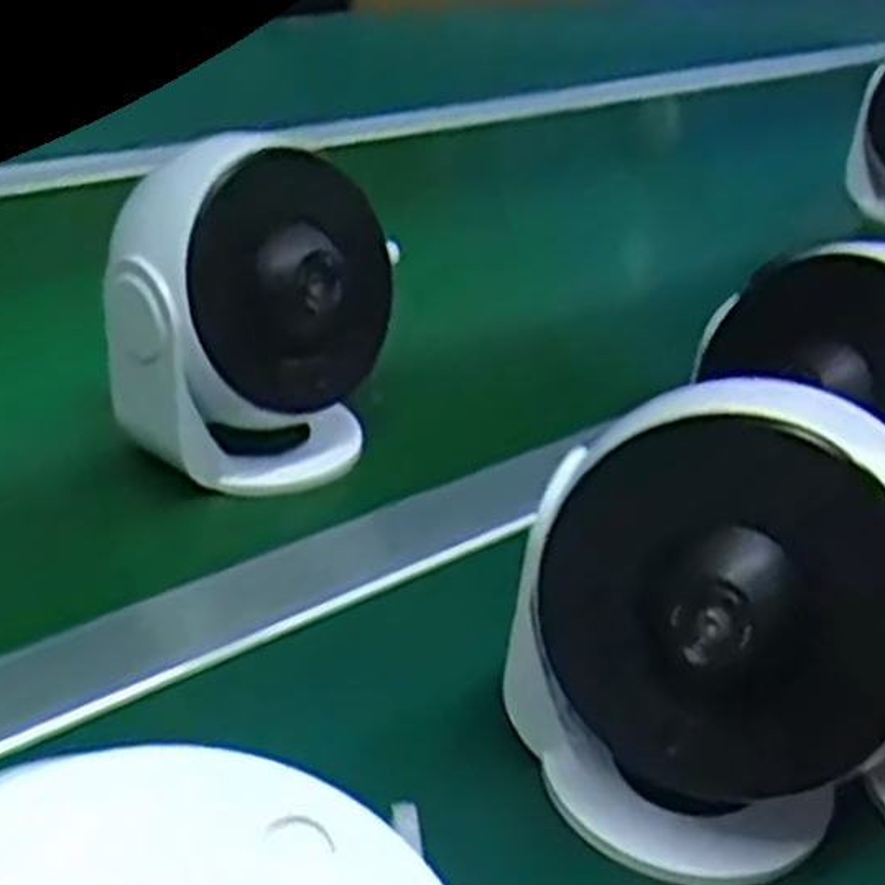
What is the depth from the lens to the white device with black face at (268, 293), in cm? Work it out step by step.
Opposite edges: (249, 132), (249, 496)
Actual size across the view ~ 13.8 cm
Size in the image = 496 - 132 = 364 px
Focal length ~ 1200 px
Depth = focal length * actual size / size in the image = 1200 * 13.8 / 364 = 45.5 cm
